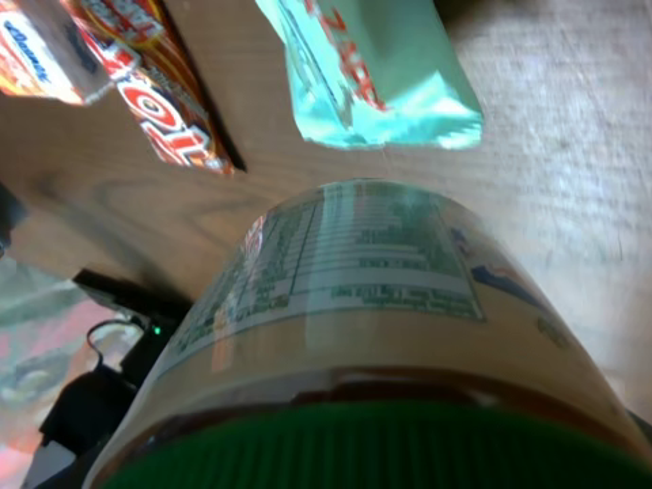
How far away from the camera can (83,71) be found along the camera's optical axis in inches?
8.91

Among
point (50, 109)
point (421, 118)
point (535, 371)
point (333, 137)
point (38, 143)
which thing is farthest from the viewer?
point (38, 143)

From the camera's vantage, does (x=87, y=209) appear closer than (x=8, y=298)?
Yes

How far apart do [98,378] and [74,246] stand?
0.175 meters

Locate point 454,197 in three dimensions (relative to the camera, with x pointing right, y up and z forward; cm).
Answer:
(5.7, 2.1, 19.3)

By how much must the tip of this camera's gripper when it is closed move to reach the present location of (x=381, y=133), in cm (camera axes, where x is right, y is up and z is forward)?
(1.0, 6.9, 4.3)

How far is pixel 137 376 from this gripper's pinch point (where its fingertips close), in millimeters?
489

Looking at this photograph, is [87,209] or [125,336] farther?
[125,336]

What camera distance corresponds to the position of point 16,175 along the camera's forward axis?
468mm

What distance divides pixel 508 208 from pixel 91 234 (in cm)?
45.7

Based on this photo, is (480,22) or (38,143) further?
(38,143)

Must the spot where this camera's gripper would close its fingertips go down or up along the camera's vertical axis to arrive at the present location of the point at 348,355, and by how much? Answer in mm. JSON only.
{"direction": "up", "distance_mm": 23}

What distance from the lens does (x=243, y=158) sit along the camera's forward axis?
250mm

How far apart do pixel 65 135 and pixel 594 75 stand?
1.143 ft

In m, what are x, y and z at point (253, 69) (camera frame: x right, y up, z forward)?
(-0.032, 0.077, 0.196)

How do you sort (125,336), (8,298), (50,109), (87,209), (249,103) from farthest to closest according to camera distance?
(8,298), (125,336), (87,209), (50,109), (249,103)

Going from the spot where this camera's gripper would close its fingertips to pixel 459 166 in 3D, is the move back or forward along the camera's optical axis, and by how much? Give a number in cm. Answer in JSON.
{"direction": "forward", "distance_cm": 8.3}

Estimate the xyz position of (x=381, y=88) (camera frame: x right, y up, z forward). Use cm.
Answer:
(1.5, 4.3, 12.0)

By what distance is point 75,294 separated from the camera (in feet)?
3.531

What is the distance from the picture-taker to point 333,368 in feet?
0.152

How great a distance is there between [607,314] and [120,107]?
29.1 centimetres

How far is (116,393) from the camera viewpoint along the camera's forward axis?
1.603 ft

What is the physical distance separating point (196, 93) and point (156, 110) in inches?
0.79

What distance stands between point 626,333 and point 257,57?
214 millimetres

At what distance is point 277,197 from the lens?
0.861ft

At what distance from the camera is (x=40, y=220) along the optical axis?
1.815 ft

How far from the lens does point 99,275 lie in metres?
0.621
